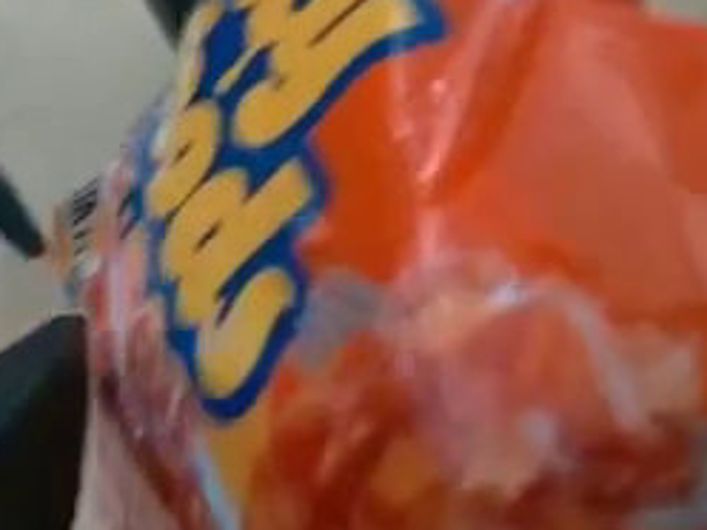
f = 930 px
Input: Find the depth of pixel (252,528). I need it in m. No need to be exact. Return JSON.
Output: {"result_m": 0.08}
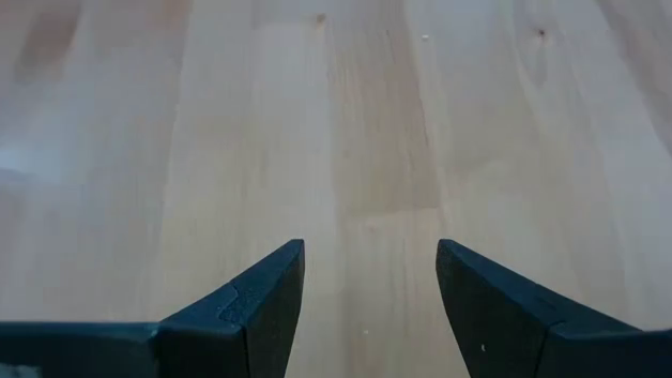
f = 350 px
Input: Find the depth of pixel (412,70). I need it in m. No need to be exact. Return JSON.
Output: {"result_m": 0.18}
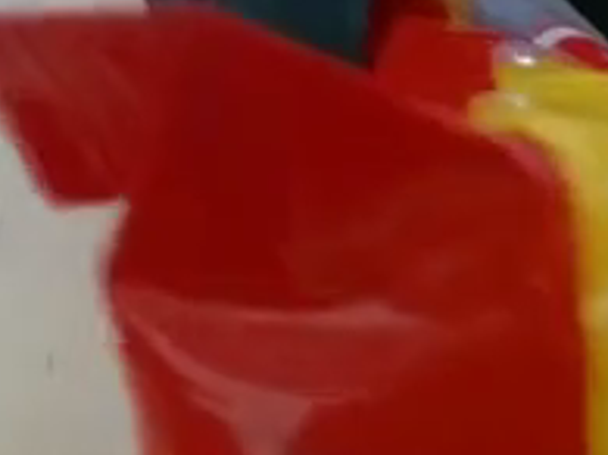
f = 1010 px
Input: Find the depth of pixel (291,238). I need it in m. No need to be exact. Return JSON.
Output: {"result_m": 0.06}
